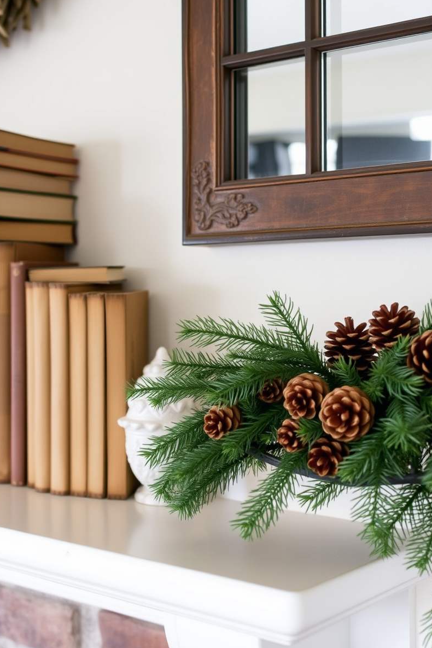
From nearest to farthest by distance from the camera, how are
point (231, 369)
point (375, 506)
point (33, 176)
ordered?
point (375, 506)
point (231, 369)
point (33, 176)

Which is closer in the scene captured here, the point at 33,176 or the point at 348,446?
the point at 348,446

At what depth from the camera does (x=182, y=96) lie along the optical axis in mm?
850

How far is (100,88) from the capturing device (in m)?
0.95

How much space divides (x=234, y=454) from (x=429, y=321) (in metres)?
0.20

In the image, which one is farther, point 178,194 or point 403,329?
point 178,194

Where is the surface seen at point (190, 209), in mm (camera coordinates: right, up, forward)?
(-28, 126, 833)

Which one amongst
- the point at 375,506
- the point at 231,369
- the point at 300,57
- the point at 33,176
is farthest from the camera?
the point at 33,176

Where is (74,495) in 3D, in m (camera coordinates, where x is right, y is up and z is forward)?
(-0.15, -0.19, 0.83)

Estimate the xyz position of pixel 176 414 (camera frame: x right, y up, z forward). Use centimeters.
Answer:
(-4, -9, 77)

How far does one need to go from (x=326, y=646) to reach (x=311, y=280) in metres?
0.36

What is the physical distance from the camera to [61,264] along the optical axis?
93cm

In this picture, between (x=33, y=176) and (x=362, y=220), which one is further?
(x=33, y=176)

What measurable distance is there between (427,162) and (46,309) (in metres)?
0.43

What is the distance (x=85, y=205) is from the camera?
3.21 ft

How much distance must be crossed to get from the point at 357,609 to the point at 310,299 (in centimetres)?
31

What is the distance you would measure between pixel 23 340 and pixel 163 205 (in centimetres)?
23

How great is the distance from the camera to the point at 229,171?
0.82 m

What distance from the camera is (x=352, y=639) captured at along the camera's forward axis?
759 mm

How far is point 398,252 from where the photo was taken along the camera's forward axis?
2.38 ft

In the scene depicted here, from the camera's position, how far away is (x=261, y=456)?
623 mm

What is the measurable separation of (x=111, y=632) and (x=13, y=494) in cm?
23

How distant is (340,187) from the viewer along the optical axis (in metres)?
0.73
